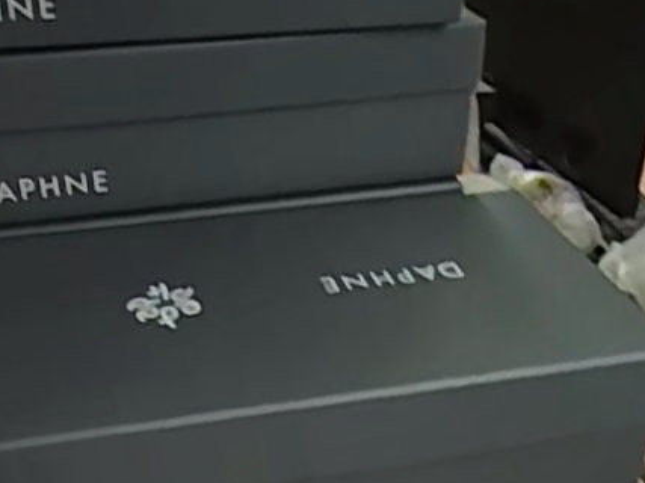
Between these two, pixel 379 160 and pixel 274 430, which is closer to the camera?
pixel 274 430

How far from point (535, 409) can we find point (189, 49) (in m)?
0.237

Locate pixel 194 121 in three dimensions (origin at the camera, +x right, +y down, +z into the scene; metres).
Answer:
(-0.069, -0.064, 0.475)

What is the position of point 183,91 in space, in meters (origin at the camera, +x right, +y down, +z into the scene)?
(-0.072, -0.078, 0.459)

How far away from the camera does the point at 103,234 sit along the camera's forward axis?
19.47 inches

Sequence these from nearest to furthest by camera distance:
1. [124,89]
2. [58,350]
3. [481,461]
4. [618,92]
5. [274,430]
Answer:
[274,430] < [481,461] < [124,89] < [58,350] < [618,92]

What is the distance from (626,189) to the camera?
1.036m

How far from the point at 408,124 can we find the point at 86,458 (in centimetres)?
27.0

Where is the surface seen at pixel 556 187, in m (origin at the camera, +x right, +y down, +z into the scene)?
(0.241, -0.056, 0.966)

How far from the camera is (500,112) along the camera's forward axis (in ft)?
3.626

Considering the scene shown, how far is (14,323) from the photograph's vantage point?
53.7 cm

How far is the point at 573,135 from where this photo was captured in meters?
1.069

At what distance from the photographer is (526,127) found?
3.630ft

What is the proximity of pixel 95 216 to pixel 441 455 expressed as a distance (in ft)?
0.748

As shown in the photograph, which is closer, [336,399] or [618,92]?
[336,399]

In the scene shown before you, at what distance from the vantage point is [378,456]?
389mm

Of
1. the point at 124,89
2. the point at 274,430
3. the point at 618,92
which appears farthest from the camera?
the point at 618,92

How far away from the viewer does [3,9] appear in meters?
0.430

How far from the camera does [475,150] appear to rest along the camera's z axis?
1160 mm

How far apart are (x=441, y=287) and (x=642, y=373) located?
9.7 cm

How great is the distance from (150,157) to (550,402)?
9.30 inches

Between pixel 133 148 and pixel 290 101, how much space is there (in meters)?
0.089

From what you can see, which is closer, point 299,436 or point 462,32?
point 299,436
